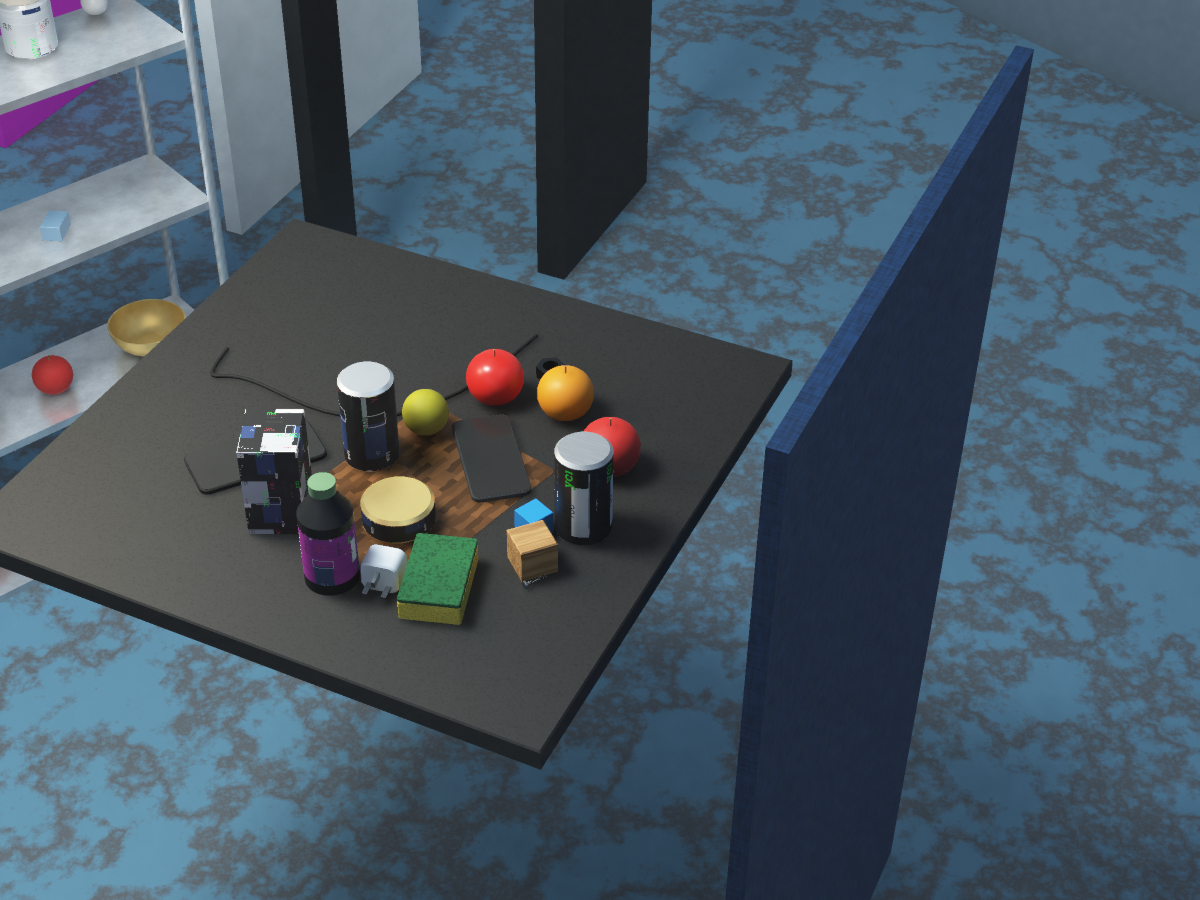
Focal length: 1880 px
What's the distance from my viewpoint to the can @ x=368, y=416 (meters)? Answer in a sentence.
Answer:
I'd say 2.18 meters.
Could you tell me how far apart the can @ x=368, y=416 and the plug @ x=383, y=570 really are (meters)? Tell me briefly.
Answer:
Close to 0.21 meters.
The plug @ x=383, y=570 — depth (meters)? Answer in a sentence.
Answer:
I'd say 2.06 meters.
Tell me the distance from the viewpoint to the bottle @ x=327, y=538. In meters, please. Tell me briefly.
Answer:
Around 2.02 meters.
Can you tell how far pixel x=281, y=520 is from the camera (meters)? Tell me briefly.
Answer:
2.14 meters, roughly.
